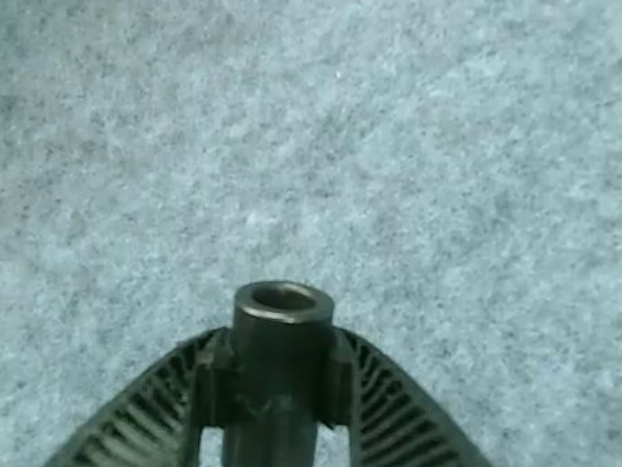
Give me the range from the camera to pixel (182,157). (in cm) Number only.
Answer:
18.8
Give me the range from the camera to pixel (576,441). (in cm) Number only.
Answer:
13.8
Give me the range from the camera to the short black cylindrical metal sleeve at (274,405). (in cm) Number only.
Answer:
11.0
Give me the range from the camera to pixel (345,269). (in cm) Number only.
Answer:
16.3
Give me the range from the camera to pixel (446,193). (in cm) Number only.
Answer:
15.9
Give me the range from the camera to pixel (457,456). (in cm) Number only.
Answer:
8.8
